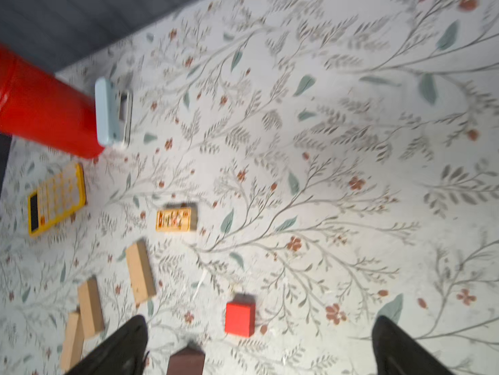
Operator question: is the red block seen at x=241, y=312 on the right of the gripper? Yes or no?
No.
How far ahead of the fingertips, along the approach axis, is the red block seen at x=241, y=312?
About 10.9cm, forward only.
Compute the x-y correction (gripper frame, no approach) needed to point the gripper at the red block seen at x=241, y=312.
You'd move 1.8cm to the left and 12.9cm down.
